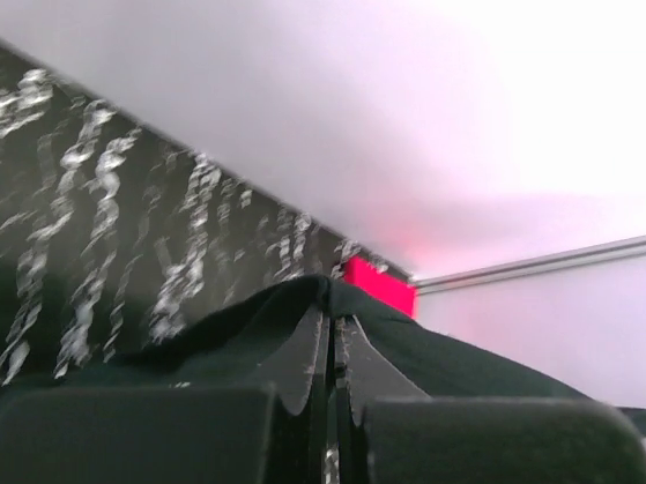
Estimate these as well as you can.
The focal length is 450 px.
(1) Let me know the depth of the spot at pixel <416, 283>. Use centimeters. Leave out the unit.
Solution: 113.6
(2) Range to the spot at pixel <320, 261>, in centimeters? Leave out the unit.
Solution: 86.4
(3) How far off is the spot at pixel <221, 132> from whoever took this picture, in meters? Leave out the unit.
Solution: 0.658
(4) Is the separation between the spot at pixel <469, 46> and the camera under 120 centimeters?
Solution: Yes.
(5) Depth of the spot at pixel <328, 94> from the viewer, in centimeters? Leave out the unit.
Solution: 56.3
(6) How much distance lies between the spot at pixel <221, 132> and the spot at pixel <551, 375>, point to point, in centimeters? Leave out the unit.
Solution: 77.5
